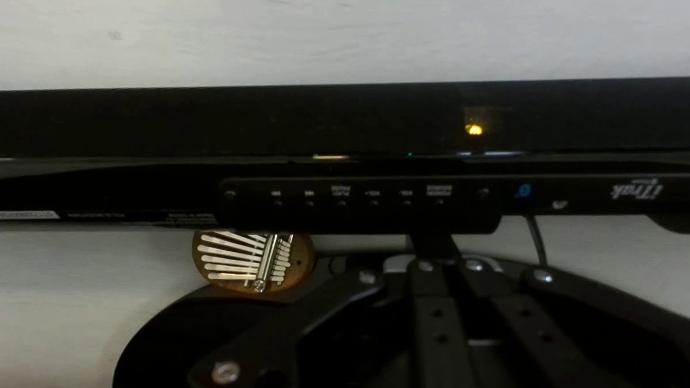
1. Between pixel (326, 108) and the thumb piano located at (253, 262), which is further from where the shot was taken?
thumb piano located at (253, 262)
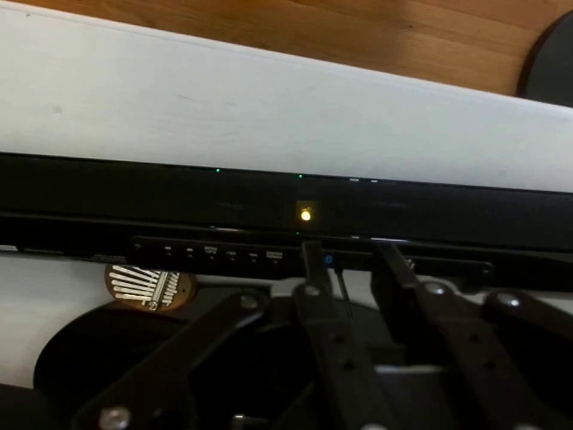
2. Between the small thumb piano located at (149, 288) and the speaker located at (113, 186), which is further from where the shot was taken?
small thumb piano
